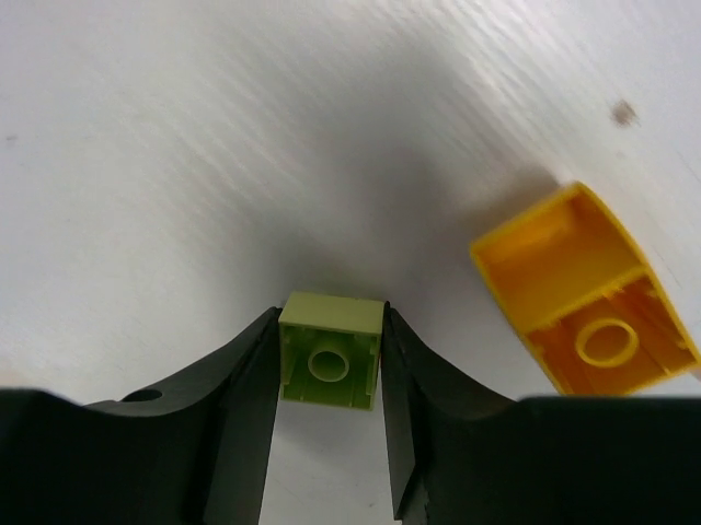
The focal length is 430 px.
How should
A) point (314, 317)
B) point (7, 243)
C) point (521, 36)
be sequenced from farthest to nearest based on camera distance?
point (7, 243) > point (314, 317) > point (521, 36)

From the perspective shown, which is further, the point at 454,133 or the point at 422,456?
the point at 454,133

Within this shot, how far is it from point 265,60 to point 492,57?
0.063 meters

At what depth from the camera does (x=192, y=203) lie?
5.61 inches

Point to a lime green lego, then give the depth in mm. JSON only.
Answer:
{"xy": [329, 349], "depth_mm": 134}

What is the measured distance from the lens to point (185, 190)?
0.462 feet

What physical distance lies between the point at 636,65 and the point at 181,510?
0.144 meters

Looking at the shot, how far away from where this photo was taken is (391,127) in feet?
0.411

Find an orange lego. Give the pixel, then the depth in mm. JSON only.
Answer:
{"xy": [586, 290], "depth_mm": 98}

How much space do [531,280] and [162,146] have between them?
117 mm

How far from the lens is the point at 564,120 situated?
11.9cm

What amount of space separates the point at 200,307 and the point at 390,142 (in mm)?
91

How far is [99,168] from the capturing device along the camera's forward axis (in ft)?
0.463

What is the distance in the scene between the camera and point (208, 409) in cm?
6.9

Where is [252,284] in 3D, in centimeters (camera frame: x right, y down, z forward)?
(-3.5, 0.6, 15.3)

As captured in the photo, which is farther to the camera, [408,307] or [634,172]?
[408,307]

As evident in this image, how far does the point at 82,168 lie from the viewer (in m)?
0.142

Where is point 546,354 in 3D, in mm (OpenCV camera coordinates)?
(48, 21, 105)

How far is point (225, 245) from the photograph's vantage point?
148 mm
